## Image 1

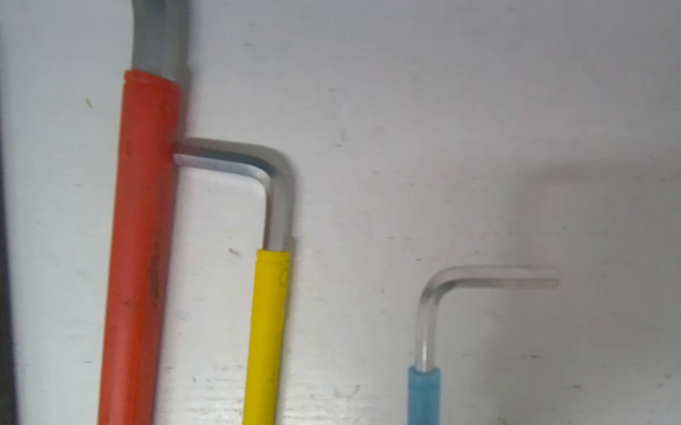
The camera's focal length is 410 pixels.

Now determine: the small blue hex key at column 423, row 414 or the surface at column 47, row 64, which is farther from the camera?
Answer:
the surface at column 47, row 64
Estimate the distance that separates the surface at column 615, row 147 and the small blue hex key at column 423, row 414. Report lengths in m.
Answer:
0.093 m
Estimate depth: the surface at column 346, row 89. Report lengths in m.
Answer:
0.132 m
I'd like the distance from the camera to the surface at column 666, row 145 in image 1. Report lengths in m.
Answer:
0.111 m
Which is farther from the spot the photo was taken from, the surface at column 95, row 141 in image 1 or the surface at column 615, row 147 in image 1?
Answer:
the surface at column 95, row 141 in image 1
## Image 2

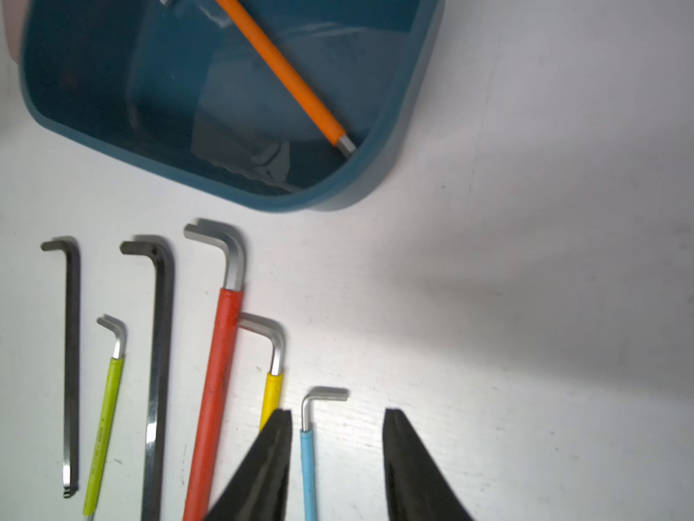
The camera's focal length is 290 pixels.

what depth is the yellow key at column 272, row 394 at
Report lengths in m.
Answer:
0.178 m
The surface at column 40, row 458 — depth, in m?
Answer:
0.248 m
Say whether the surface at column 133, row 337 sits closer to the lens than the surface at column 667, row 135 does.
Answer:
no
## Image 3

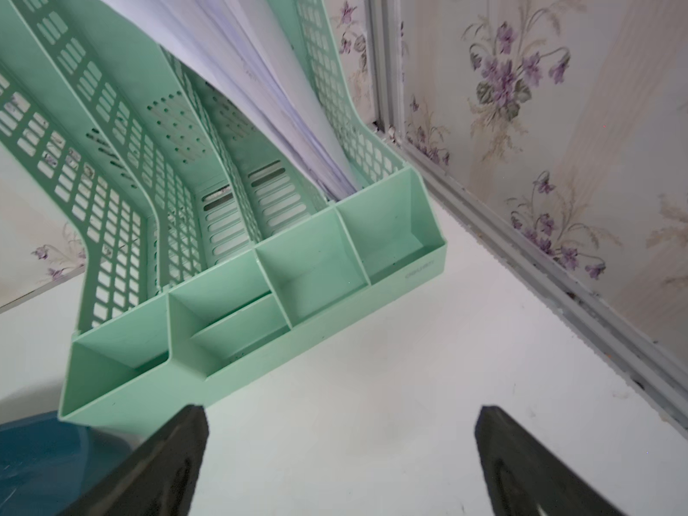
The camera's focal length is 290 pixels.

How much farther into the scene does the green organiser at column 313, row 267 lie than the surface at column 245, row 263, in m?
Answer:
0.046 m
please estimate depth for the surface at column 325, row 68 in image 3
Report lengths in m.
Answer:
0.366 m
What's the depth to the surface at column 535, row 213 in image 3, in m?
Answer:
0.355 m
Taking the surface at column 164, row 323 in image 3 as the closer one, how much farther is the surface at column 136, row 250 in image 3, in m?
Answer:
0.125 m
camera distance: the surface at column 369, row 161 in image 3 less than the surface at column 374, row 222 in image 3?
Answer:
no
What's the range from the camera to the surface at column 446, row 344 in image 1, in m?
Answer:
0.123 m
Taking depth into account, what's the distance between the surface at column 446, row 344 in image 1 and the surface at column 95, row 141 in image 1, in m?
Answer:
0.126 m
